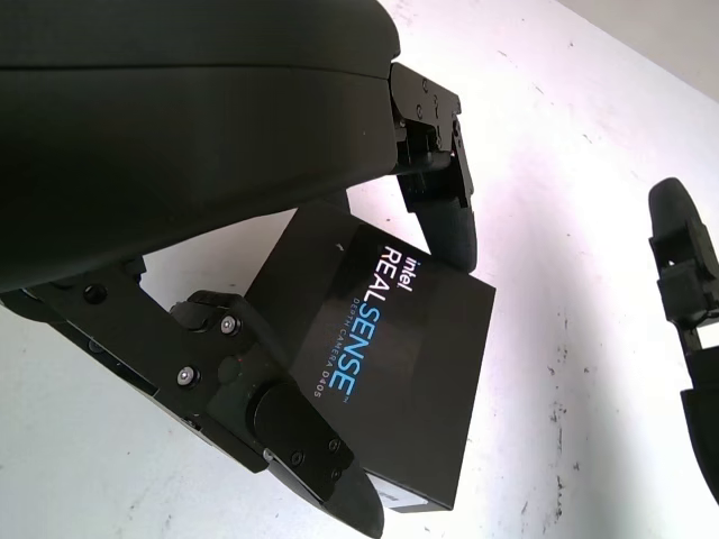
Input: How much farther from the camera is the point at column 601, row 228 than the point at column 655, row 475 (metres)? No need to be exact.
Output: 0.08 meters
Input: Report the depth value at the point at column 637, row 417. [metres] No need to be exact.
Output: 0.27 meters
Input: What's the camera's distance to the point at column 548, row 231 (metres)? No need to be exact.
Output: 0.31 meters
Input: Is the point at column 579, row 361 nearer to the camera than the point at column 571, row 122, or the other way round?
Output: The point at column 579, row 361
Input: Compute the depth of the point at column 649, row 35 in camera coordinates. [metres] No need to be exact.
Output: 0.44 meters
